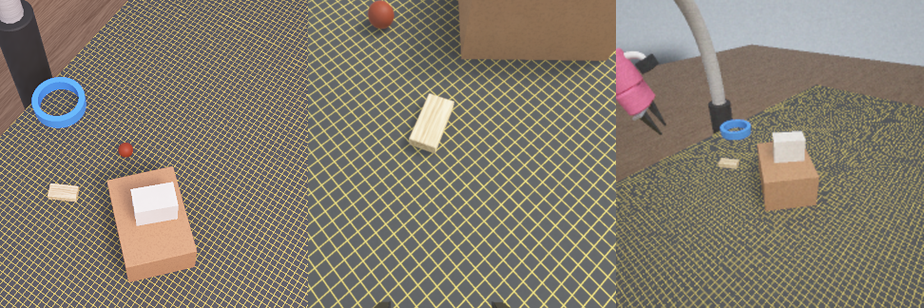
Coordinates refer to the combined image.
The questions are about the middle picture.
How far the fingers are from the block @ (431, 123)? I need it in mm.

173 millimeters.

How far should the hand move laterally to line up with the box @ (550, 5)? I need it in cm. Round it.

Right 10 centimeters.

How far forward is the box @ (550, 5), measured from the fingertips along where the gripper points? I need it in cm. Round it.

13 centimeters.

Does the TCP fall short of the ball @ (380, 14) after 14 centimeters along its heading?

Yes.

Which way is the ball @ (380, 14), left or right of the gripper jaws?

Left.

